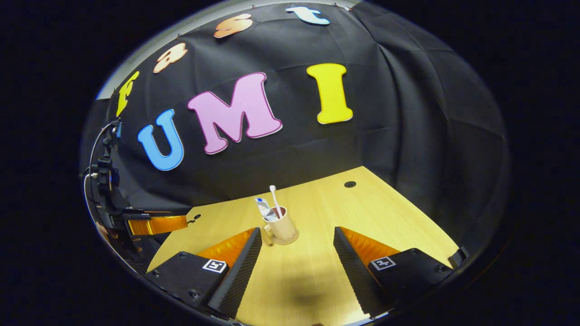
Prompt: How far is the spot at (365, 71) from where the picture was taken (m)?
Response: It's roughly 0.473 m from the lens.

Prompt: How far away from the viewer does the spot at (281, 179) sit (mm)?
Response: Roughly 716 mm from the viewpoint.

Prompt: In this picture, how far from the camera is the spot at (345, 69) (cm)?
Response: Estimated at 47.3 cm.

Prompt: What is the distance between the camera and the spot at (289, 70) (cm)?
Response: The spot at (289, 70) sits about 47.0 cm away.

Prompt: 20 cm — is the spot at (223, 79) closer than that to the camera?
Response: no

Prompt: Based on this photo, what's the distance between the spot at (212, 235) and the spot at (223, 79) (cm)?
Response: It's about 73.5 cm.

